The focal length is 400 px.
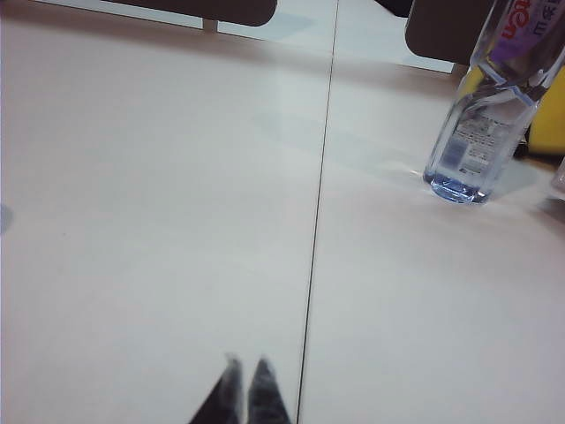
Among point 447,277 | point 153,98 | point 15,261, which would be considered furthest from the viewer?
point 153,98

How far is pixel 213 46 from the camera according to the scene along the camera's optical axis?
594 millimetres

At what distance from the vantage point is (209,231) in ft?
0.946

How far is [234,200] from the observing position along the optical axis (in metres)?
0.320

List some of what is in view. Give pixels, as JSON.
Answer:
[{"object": "clear plastic water bottle", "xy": [481, 116]}]

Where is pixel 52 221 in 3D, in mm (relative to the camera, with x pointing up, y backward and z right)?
(-7, -275, -160)

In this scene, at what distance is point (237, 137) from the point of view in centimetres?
39.8

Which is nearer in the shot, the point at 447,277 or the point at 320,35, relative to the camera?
the point at 447,277

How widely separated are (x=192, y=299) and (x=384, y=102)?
38.8cm

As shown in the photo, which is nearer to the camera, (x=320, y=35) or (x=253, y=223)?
(x=253, y=223)

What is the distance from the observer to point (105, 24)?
602 millimetres

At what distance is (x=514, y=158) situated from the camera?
0.448 meters

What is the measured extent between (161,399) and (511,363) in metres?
0.198

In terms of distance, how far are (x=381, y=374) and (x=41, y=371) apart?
0.568 feet

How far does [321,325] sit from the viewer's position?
0.239 m

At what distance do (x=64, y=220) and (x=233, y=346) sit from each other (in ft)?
0.498

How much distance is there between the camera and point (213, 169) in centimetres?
35.0

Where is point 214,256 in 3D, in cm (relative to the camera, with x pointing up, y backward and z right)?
(-3.1, -27.0, -4.9)
